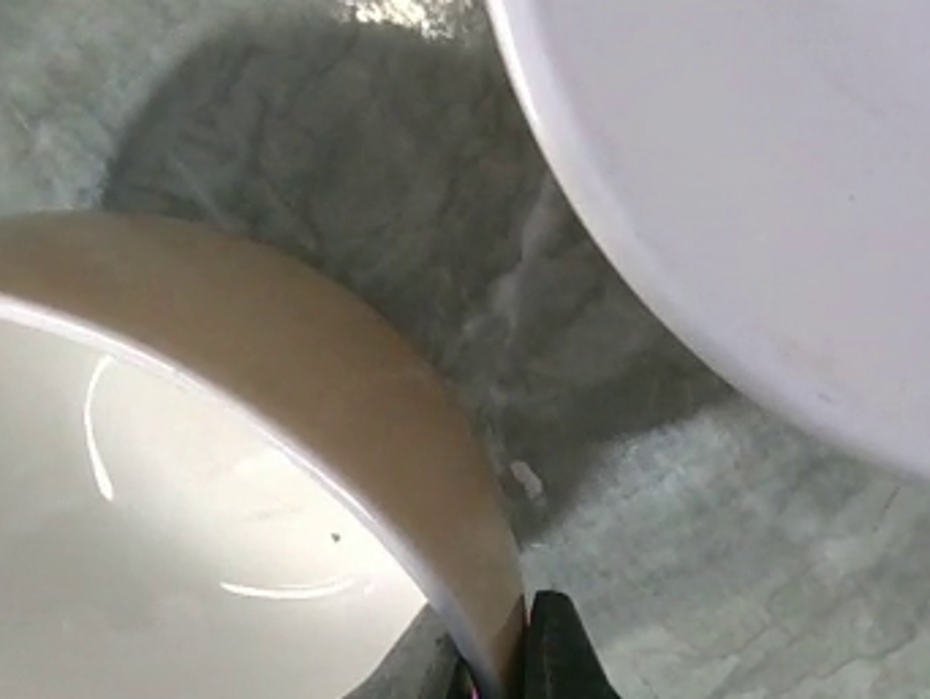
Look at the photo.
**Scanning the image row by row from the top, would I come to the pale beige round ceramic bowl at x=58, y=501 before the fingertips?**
yes

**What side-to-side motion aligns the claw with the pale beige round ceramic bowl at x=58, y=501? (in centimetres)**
7.4 cm left

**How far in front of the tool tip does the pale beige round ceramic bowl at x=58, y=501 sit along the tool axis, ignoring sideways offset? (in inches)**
1.1 in

